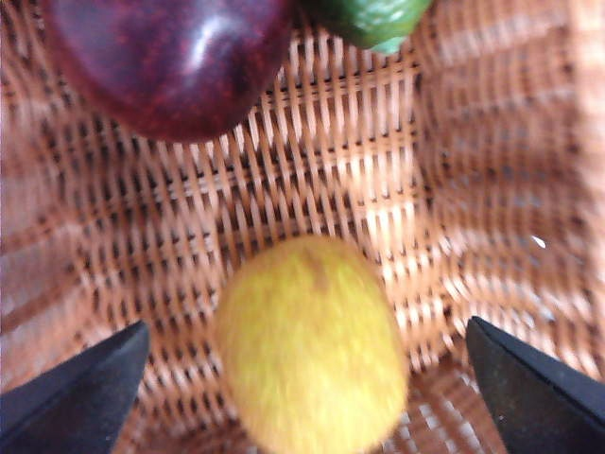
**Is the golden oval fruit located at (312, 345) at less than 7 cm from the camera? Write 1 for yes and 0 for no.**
0

